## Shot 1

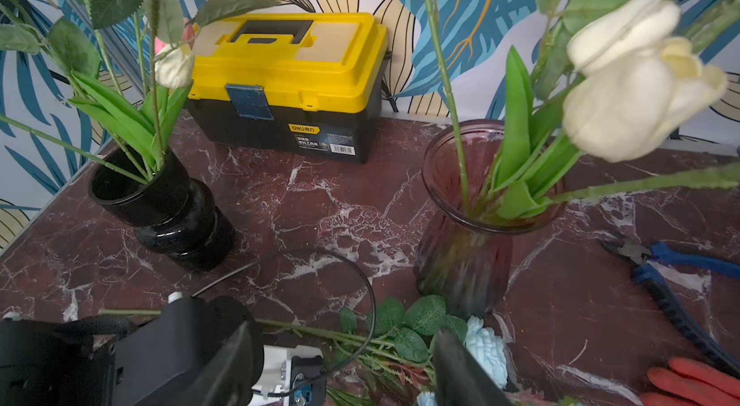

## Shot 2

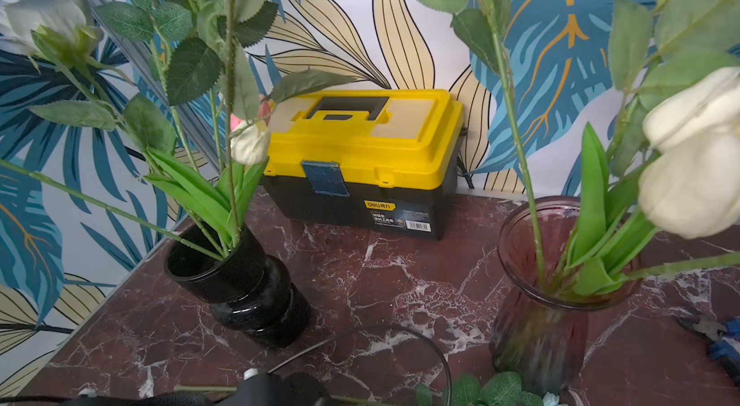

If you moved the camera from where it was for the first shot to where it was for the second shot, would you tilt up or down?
Up.
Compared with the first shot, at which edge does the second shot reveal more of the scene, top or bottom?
Top.
